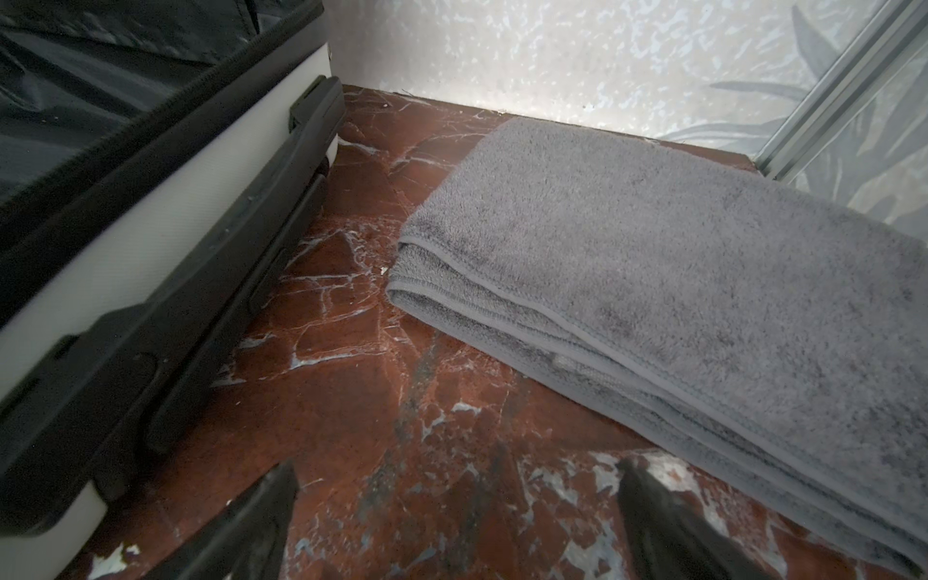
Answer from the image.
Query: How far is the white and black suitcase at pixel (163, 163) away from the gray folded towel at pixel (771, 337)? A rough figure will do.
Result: Straight line: 0.27 meters.
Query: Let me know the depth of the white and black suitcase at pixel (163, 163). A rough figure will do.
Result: It's about 0.10 meters away.
